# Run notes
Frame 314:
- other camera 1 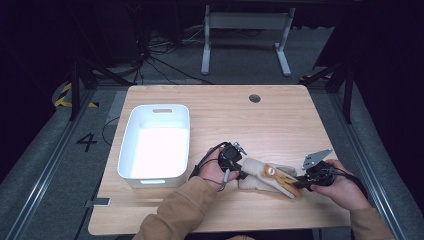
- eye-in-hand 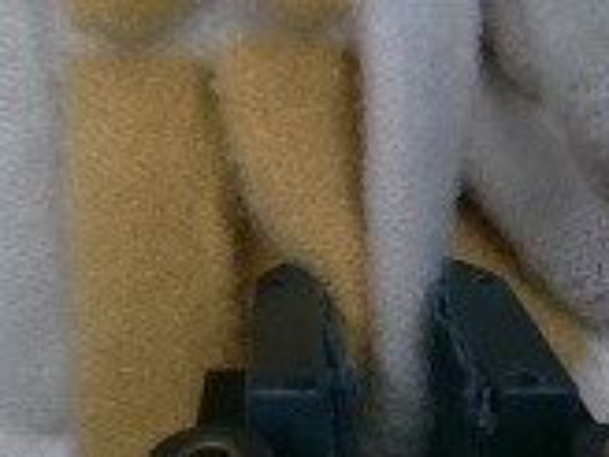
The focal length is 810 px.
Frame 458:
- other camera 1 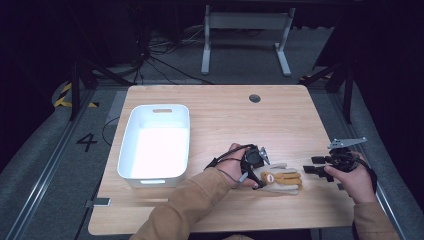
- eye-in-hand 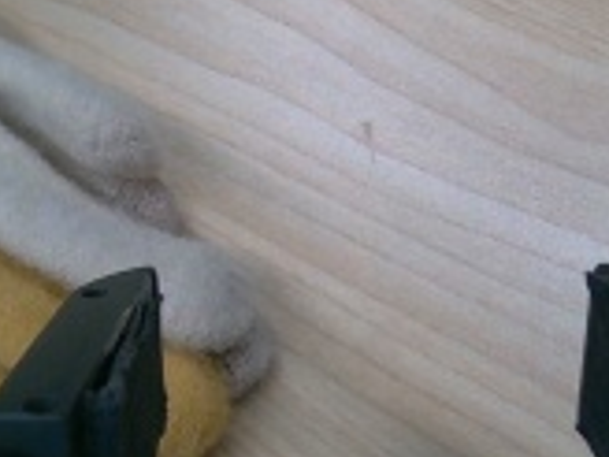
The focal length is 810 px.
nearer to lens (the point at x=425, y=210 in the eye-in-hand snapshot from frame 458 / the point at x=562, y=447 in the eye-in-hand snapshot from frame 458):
The point at x=562, y=447 in the eye-in-hand snapshot from frame 458
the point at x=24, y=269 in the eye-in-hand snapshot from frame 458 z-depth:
0.143 m
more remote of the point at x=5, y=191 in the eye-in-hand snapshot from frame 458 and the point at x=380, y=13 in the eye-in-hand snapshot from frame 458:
The point at x=380, y=13 in the eye-in-hand snapshot from frame 458
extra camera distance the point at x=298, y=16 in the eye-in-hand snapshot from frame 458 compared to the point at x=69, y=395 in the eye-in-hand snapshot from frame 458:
0.120 m
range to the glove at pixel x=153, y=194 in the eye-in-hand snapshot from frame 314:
0.084 m
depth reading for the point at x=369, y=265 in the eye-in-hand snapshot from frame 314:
0.086 m
